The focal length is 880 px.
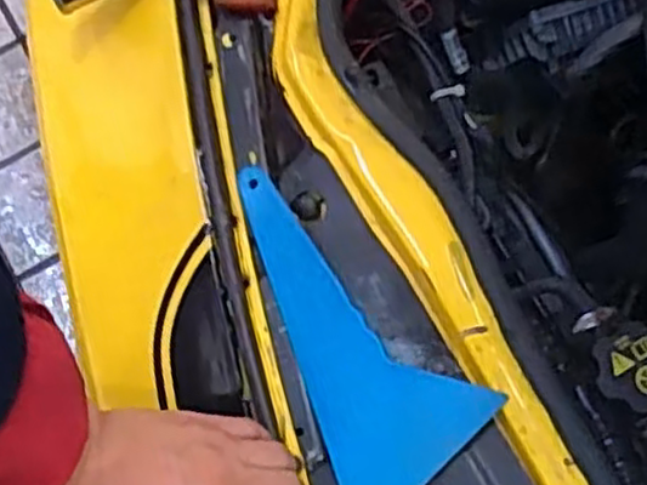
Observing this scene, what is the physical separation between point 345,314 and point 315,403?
0.223ft

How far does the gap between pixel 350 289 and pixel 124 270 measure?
0.980m

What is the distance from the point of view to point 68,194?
5.086 feet

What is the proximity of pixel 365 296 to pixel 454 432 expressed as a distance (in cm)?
12.1

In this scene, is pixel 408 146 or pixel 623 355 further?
pixel 408 146

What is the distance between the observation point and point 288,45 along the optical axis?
2.305 feet

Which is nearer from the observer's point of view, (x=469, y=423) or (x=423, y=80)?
(x=469, y=423)

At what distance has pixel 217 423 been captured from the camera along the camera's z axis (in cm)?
54.9

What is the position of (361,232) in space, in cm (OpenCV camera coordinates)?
(2.8, -0.6, 65.8)

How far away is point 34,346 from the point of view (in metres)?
0.460

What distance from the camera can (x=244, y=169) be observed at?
0.667 m

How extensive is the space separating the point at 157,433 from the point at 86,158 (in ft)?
3.583

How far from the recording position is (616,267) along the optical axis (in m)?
1.058

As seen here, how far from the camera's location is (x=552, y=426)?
0.569 metres

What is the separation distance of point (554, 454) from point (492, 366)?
0.233ft

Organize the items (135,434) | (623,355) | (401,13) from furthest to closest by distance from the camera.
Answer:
(401,13)
(623,355)
(135,434)

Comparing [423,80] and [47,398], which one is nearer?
[47,398]

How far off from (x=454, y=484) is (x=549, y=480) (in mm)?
64

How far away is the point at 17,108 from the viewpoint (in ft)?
5.480

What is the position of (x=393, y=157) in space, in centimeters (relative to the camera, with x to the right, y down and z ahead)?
(5.2, -6.1, 65.9)

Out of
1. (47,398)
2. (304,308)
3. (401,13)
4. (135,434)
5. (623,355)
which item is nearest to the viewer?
(47,398)

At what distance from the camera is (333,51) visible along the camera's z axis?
27.26 inches

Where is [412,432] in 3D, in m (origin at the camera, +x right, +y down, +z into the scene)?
(0.061, 0.131, 0.591)
